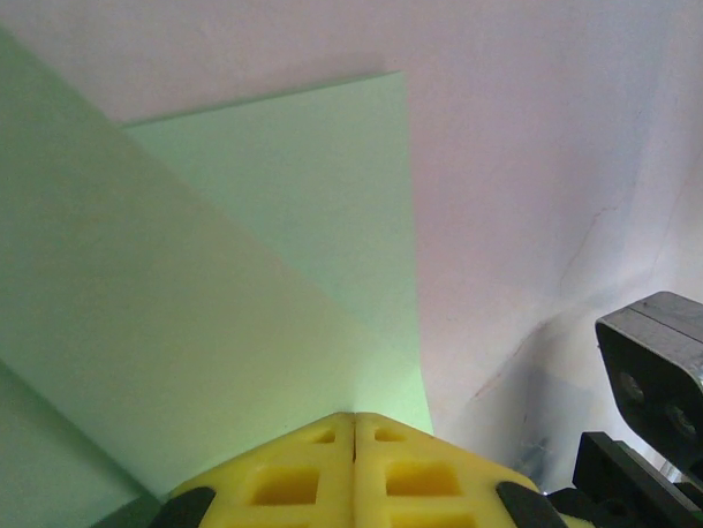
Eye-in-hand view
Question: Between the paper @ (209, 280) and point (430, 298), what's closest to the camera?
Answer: the paper @ (209, 280)

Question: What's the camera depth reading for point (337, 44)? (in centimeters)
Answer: 7.2 cm

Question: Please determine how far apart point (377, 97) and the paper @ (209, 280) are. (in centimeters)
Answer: 4.3 cm

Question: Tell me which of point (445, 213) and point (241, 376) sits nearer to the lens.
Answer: point (241, 376)

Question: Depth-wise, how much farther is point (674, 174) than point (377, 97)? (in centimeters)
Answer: 14.8 cm

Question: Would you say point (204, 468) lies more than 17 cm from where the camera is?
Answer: no

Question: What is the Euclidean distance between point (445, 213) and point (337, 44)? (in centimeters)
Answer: 4.5 cm

